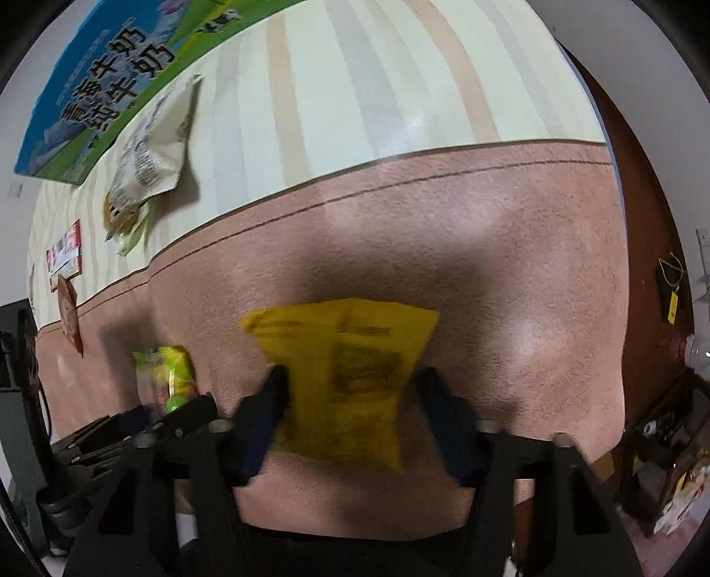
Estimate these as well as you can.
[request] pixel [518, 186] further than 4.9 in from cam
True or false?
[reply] False.
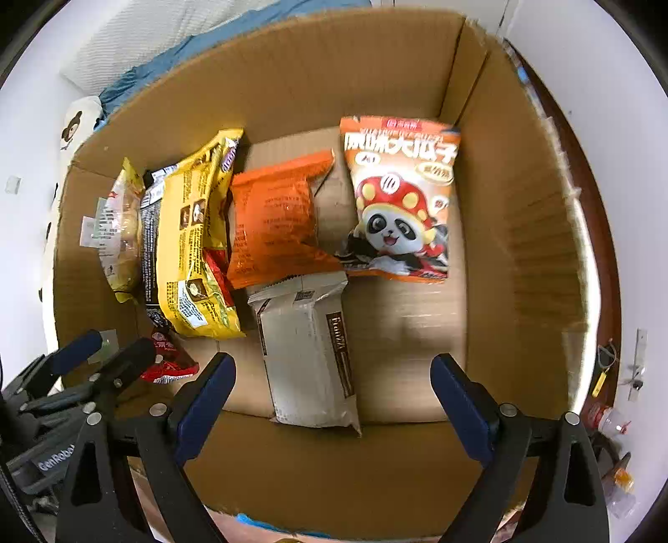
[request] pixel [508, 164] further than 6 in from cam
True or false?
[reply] False.
